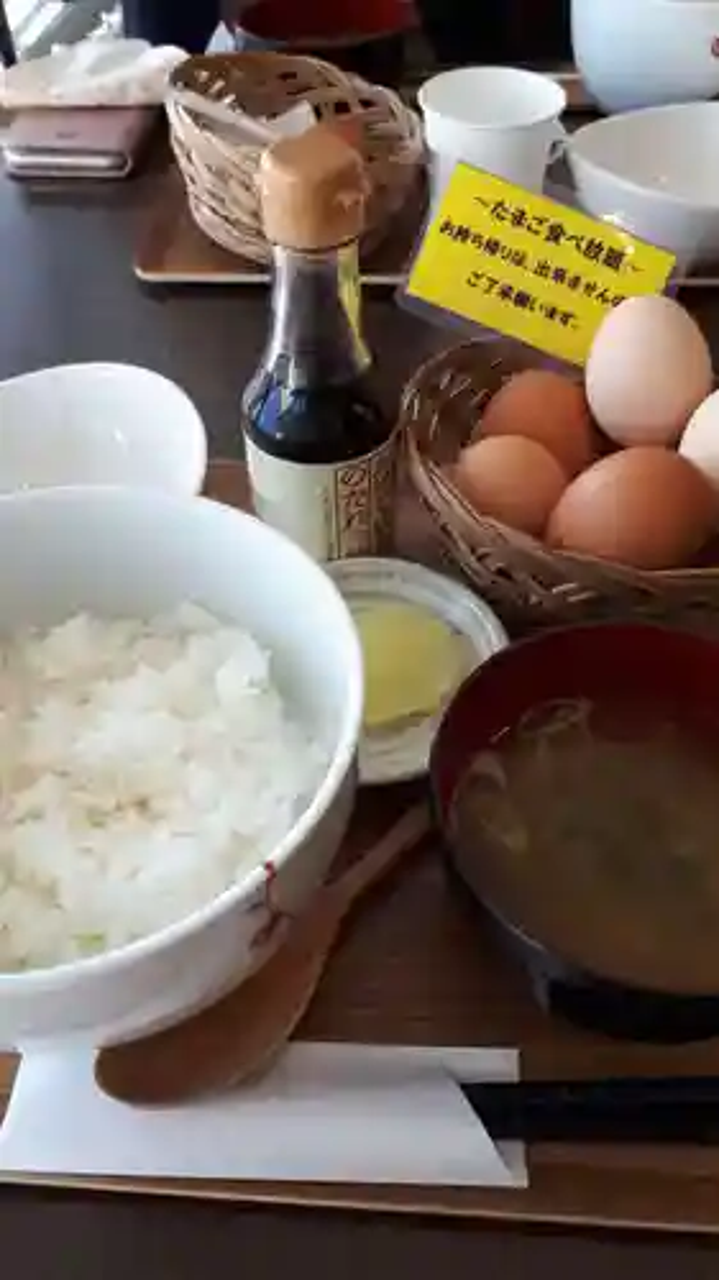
Check whether the small white dish located at (431, 600) measures more than 200mm from side to side. Reply YES or NO. Answer: NO
the brown egg located at (635, 510) how wide
Use millimeters. Roughly is fine. Answer: about 42mm
Estimate the distance from the camera to the brown egg located at (635, 510). Use millimeters. Roughly is fine. Answer: about 797mm
Depth to the white egg located at (648, 372), please. Use millimeters. Roughly is fine. Answer: about 850mm
I'm curious how long the soy sauce bottle located at (316, 362) is. Use millimeters. Roughly is fine. Answer: about 147mm
Would you mind estimating how wide the white egg located at (648, 372) is? Use millimeters. Roughly is fine. Answer: about 47mm
Work out how far the soy sauce bottle located at (316, 362) is from the camera's viewpoint. Use millimeters. Roughly is fine. Answer: about 788mm
